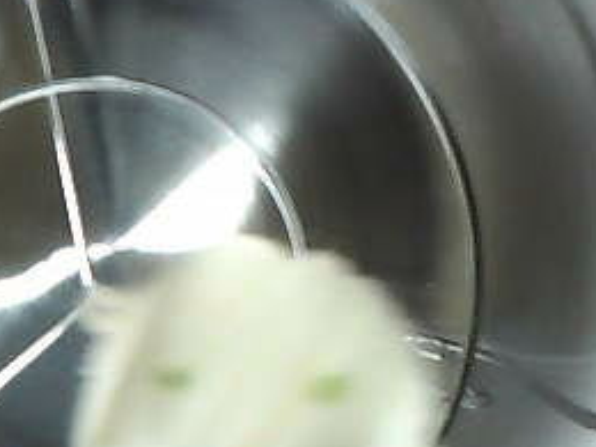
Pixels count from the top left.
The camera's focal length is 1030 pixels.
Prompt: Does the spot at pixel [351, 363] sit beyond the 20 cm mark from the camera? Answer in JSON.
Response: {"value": false}

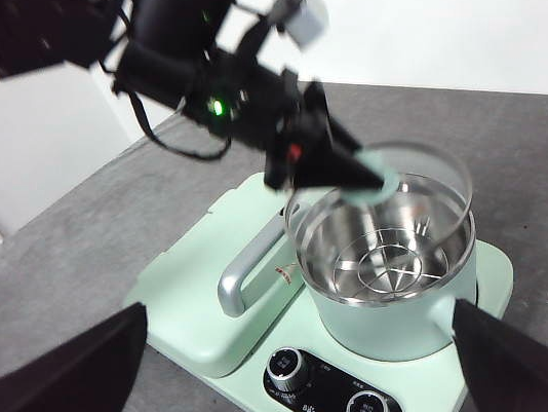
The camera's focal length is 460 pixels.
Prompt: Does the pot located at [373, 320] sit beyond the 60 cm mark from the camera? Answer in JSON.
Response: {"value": false}

